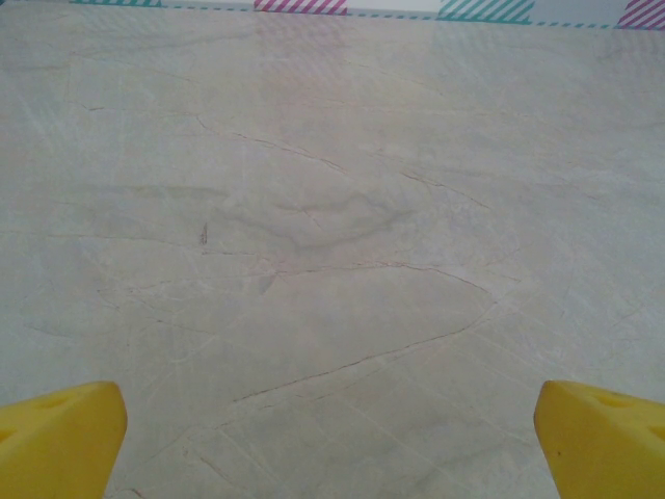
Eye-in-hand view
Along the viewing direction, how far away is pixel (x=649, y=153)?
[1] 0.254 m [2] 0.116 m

1

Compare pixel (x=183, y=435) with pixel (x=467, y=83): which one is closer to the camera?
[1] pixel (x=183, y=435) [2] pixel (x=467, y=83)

1

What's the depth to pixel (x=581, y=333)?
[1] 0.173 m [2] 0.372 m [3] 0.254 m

1

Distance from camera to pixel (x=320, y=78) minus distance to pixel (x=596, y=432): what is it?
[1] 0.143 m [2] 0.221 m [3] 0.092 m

2

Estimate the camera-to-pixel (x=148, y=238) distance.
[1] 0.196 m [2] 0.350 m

1

